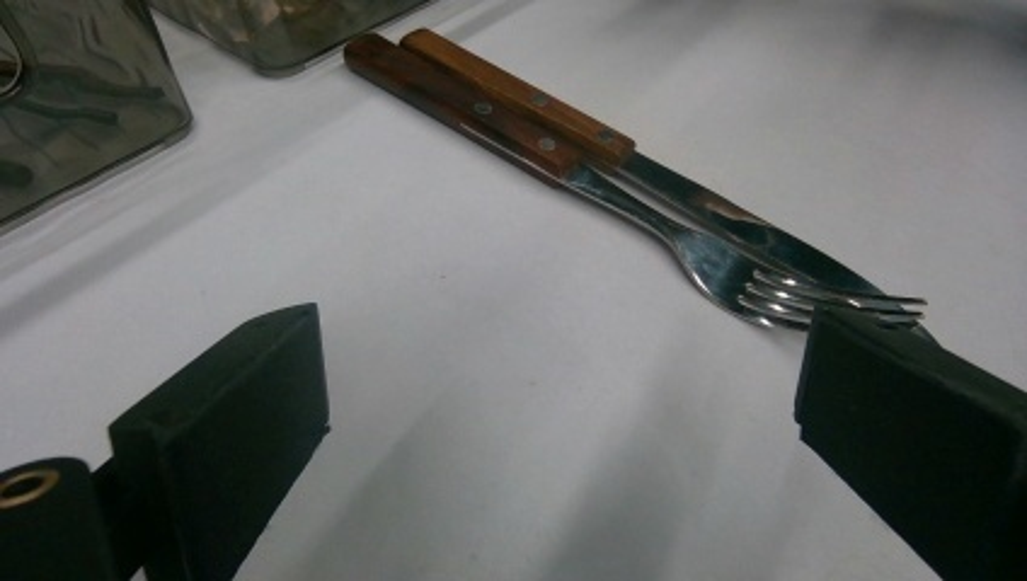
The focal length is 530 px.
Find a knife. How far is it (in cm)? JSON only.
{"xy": [718, 216], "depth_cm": 16.8}
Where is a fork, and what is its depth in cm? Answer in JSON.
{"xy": [742, 284], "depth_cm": 15.5}
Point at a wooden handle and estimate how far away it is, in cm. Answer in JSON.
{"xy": [609, 146], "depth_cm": 17.6}
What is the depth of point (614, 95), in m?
0.211
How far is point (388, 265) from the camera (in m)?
0.150
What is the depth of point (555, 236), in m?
0.163
